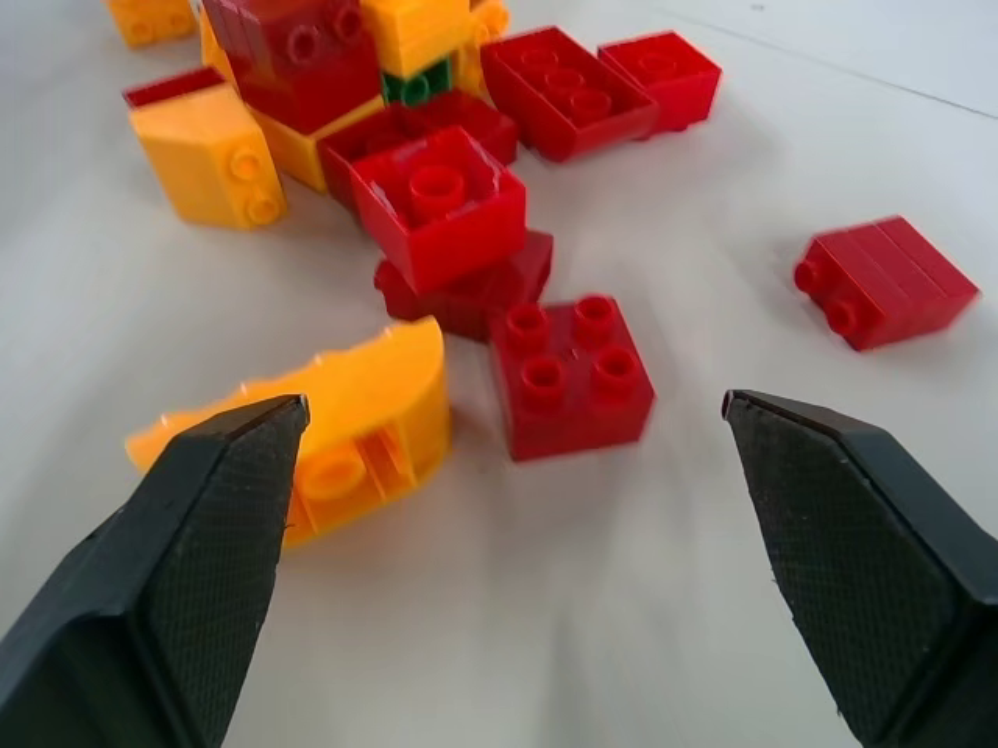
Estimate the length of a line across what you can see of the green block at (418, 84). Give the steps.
Physical size ~ 2.2 cm
Edge pixels: (385, 93), (451, 76)
Size in pixels = sqrt((451 - 385)**2 + (93 - 76)**2) = 68 px
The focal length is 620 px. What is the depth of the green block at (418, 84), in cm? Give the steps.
Distance = focal length * physical size / size in pixels = 620 * 2.2 / 68 = 20.1 cm
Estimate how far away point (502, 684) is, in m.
0.121
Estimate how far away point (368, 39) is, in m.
0.172
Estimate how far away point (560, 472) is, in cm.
14.6
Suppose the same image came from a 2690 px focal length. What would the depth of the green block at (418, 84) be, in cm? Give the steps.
Distance = focal length * physical size / size in pixels = 2690 * 2.2 / 68 = 87.0 cm
